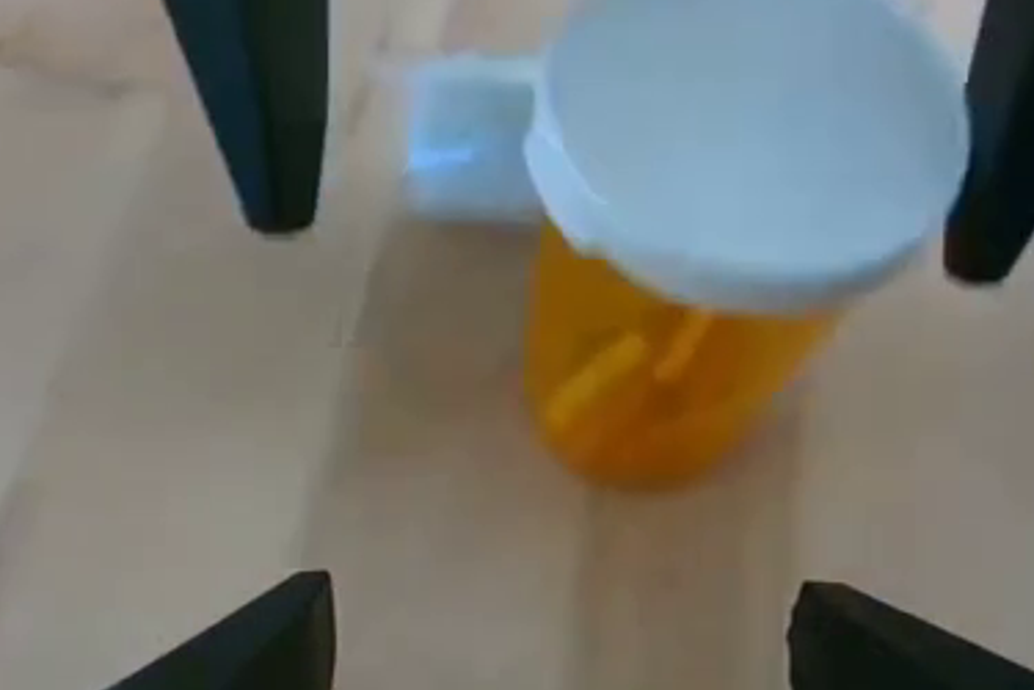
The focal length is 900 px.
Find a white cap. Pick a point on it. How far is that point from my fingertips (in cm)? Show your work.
Where the fingertips would meet: at (564, 611), depth ≈ 11.0 cm
White cap: at (745, 147), depth ≈ 8.6 cm
Forward = object depth - fingertip depth = 8.6 - 11.0 = -2.4 cm
Right of the fingertips ≈ 1.6 cm
Down from the fingertips ≈ -4.9 cm
Distance = √(forward² + right² + down²) = √((-2.4)² + 1.6² + (-4.9)²) = 5.7 cm
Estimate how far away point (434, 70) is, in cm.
14.6
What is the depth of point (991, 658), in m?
0.081
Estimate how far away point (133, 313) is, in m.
0.150
